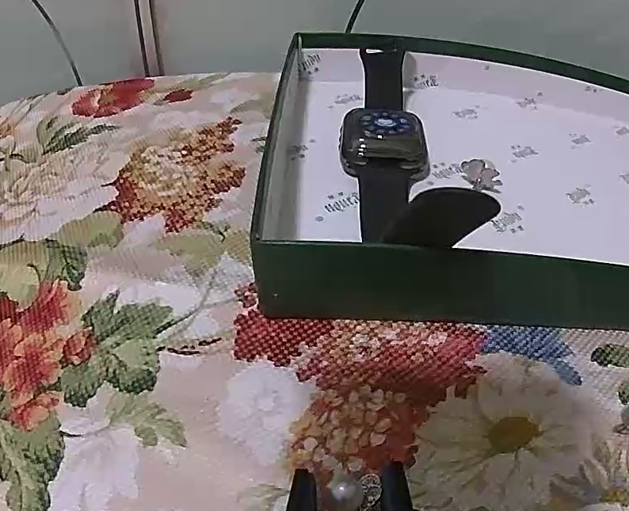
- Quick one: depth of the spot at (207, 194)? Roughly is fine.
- 220 mm
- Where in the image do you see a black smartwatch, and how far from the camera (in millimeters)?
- (383, 145), 215 mm
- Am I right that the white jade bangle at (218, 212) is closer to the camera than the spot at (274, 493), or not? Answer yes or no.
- I'd need a view that shows the white jade bangle, and this one doesn't.
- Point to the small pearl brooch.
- (478, 173)
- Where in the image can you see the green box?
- (542, 299)
